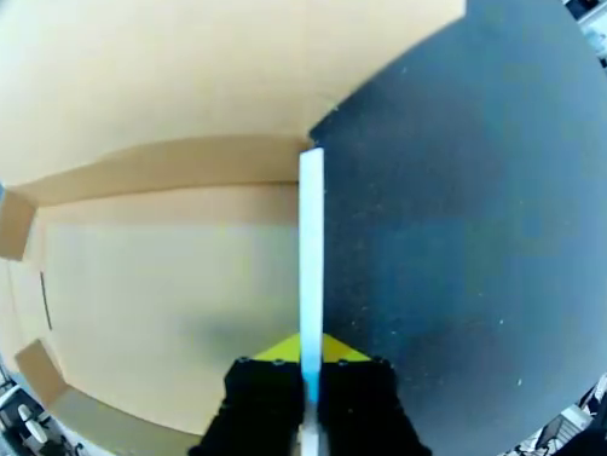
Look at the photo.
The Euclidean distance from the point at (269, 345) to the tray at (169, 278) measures 55 mm.
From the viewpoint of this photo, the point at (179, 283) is 104 mm away.
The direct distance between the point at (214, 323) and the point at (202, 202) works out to 54 mm.
